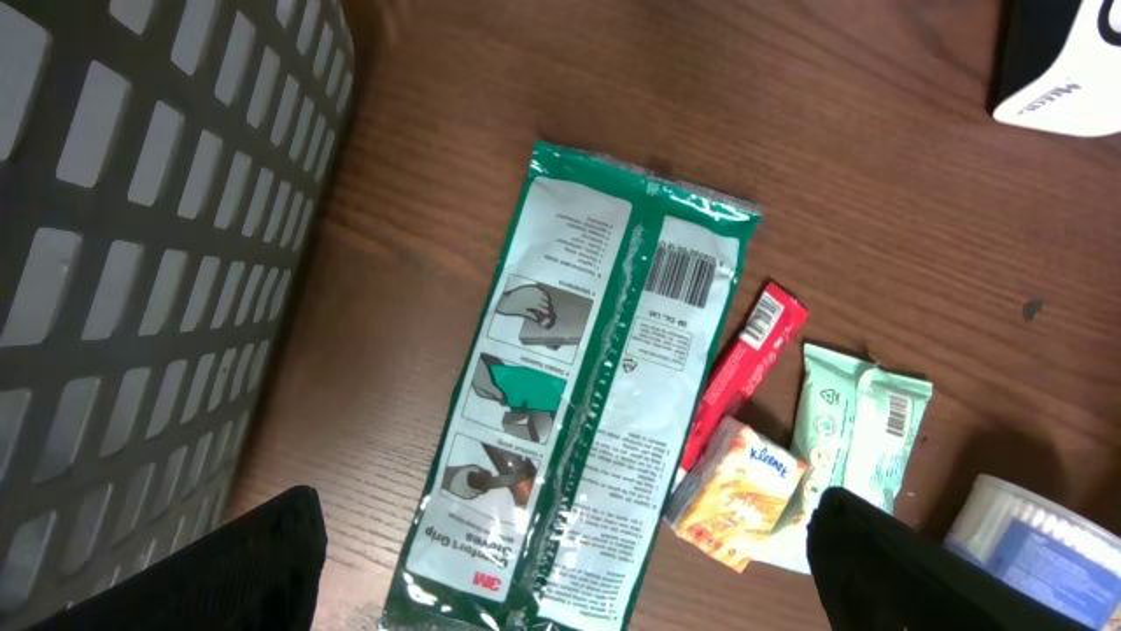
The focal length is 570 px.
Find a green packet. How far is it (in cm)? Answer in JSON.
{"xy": [528, 549], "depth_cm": 31.9}
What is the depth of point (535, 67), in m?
0.342
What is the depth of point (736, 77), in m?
0.352
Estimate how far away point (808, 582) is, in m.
0.353
